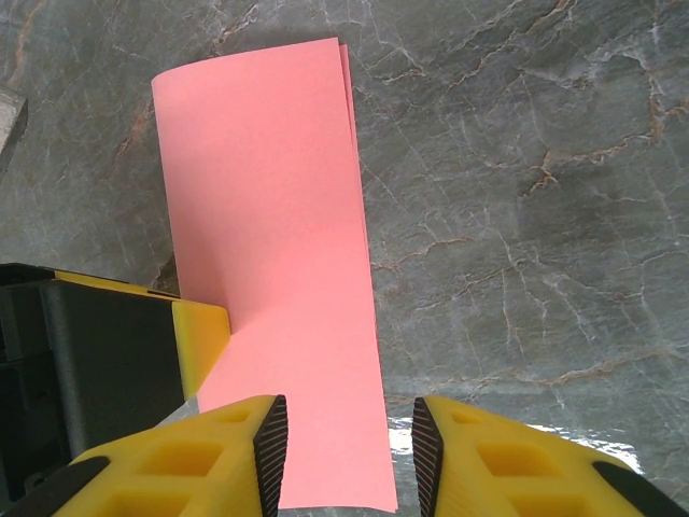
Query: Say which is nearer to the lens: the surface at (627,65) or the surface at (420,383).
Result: the surface at (627,65)
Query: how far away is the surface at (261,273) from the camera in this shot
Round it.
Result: 18 centimetres
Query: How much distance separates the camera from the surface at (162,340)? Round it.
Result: 14 centimetres
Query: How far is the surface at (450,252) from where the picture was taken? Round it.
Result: 15 centimetres
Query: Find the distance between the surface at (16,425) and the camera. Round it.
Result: 12 centimetres
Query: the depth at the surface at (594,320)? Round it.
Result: 13 centimetres
